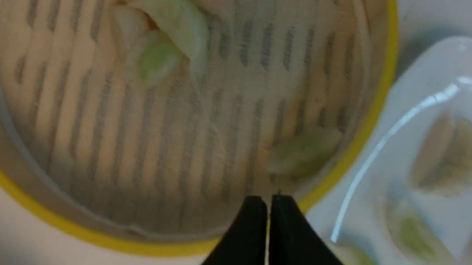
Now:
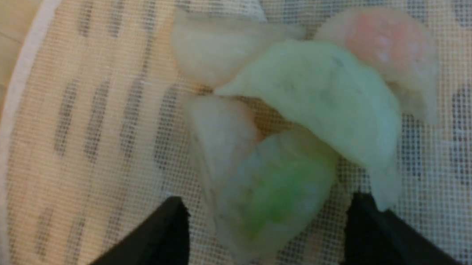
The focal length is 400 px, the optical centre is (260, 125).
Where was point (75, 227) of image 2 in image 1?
[40, 70]
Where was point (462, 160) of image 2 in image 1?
[243, 55]
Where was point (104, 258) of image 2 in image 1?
on the gripper
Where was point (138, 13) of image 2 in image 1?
out of view
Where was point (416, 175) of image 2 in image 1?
[221, 56]
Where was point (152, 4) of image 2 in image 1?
out of view
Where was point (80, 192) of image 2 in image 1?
[43, 50]
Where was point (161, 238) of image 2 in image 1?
on the gripper
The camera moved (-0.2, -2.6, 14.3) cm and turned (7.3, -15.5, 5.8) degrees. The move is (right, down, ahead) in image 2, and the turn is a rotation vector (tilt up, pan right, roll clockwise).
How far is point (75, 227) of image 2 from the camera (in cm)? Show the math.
Match in image 1: (40, 70)
Lens distortion: small
Without the rotation = (40, 70) rotated by (-7.3, 15.5, -5.8) degrees = (165, 139)
Shift in x = 165 - 75 = 90 px
Pixels from centre = 165 - 260 = -95 px
Depth = (focal length * move right - pixels from centre * move ahead) / shift = (400 * (-0.2) - (-95) * 14.3) / 90 = (-80 - (-1358.5)) / 90 = 1278.5 / 90 = 14.2 cm
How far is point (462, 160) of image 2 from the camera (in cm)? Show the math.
Match in image 1: (243, 55)
Lens distortion: small
Without the rotation = (243, 55) rotated by (-7.3, 15.5, -5.8) degrees = (348, 102)
Shift in x = 348 - 462 = -114 px
Pixels from centre = 348 - 260 = 88 px
Depth = (focal length * move right - pixels from centre * move ahead) / shift = (400 * (-0.2) - 88 * 14.3) / (-114) = (-80 - 1258.4) / (-114) = -1338.4 / (-114) = 11.7 cm
